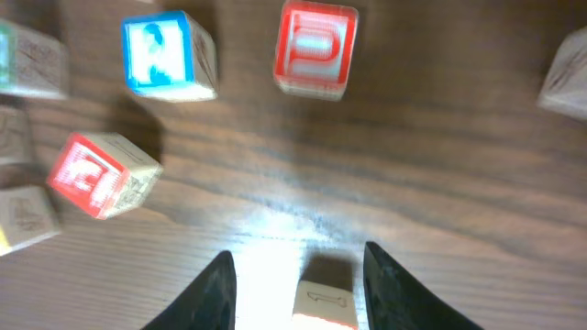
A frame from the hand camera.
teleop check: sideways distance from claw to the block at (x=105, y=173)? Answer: Left: 3.3 inches.
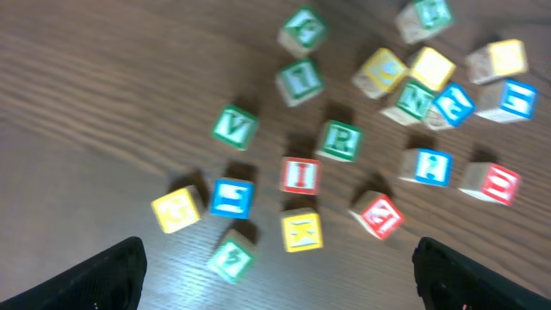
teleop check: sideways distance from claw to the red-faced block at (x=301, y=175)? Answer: Right: 0.8 inches.
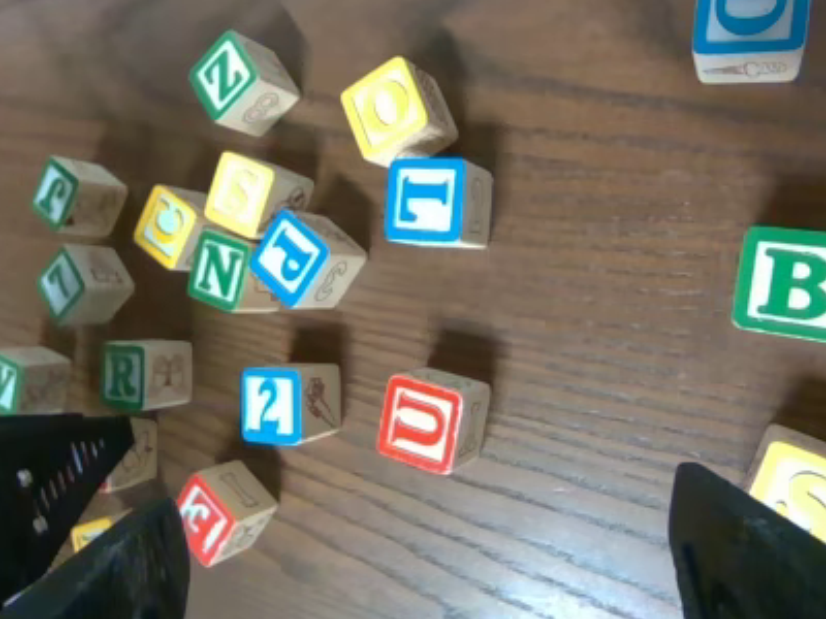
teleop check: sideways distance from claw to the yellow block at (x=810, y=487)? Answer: Right: 4.4 inches.
